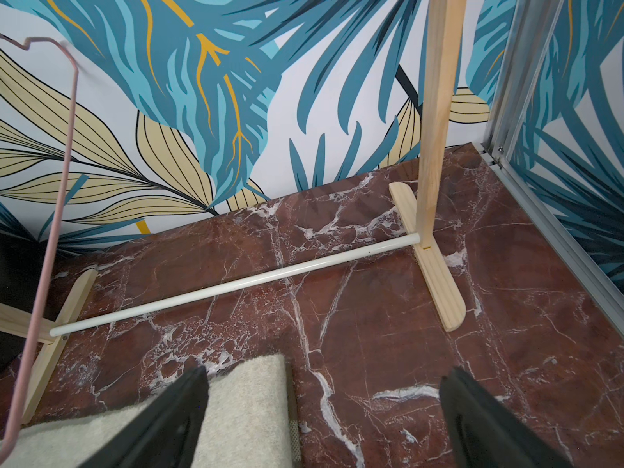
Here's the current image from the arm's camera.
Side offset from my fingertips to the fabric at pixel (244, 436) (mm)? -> left 78
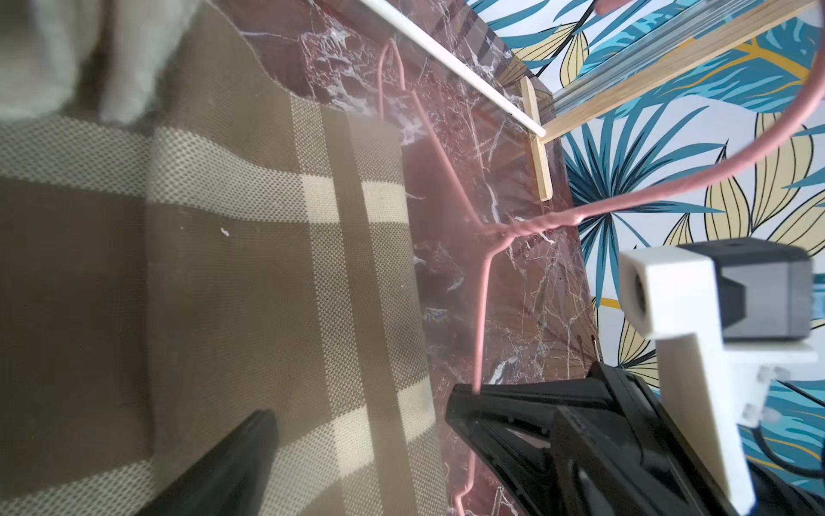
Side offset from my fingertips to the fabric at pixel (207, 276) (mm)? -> left 103
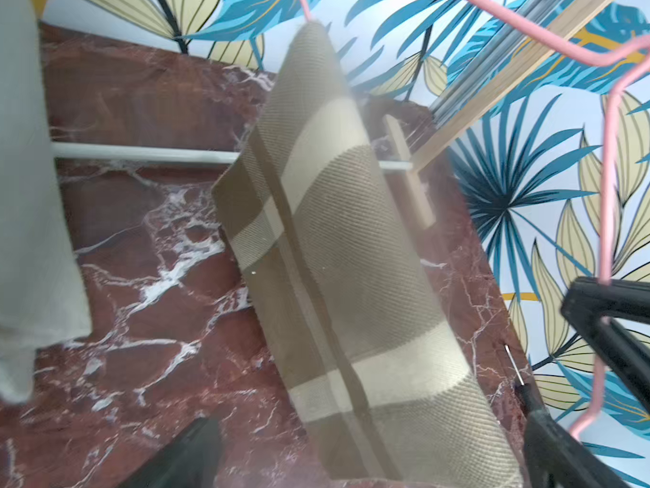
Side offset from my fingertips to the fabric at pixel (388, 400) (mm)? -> right 12
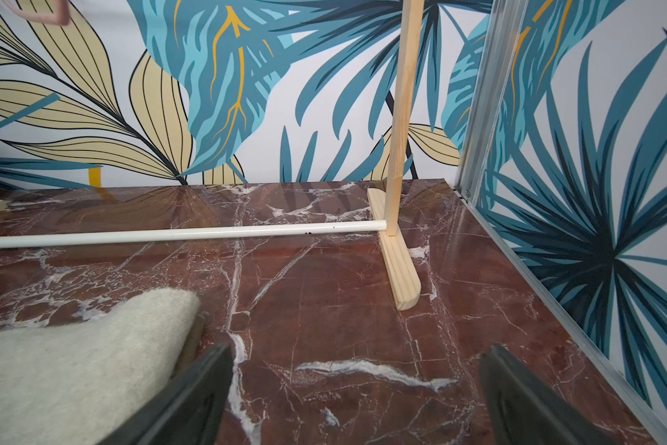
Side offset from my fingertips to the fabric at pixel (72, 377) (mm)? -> left 191
